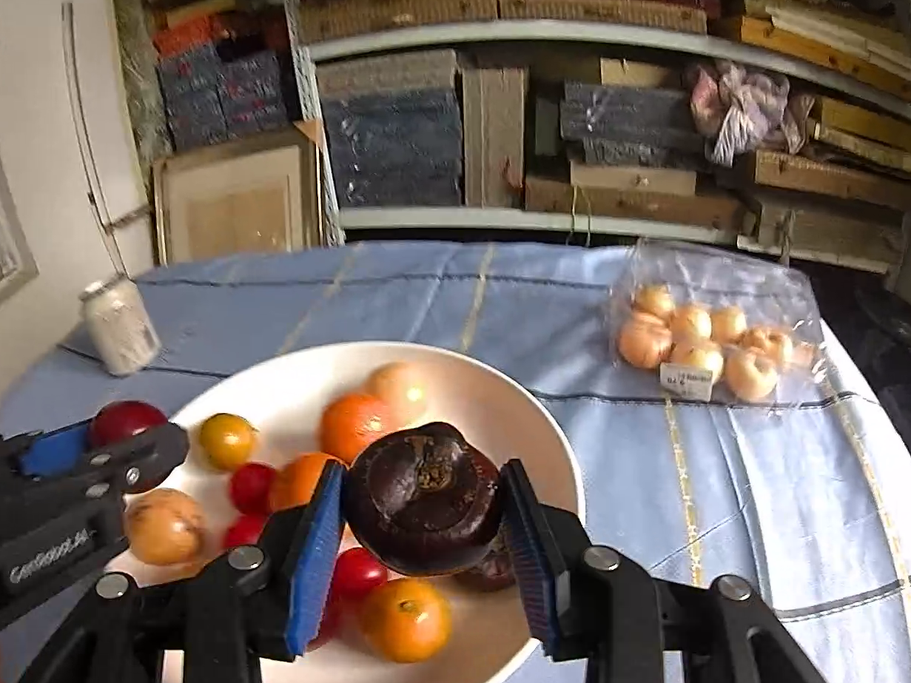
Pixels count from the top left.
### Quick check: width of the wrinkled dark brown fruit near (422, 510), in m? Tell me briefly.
Best guess: 0.042 m.

